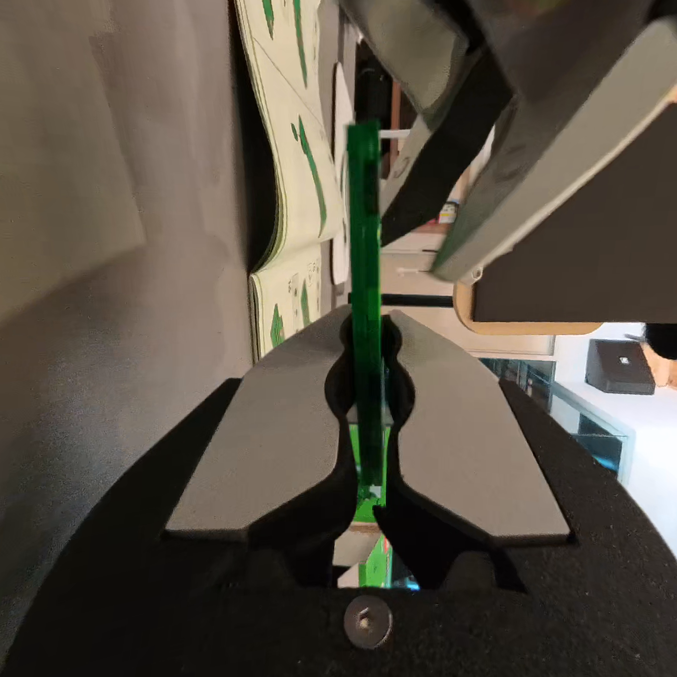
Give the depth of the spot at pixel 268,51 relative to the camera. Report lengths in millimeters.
186 millimeters

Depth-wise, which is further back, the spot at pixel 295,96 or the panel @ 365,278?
the spot at pixel 295,96

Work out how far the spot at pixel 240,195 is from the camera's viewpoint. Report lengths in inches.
6.9 inches

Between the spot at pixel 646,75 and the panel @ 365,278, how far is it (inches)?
2.4 inches

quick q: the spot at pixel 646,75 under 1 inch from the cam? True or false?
false

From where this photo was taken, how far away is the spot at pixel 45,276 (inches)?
3.2 inches

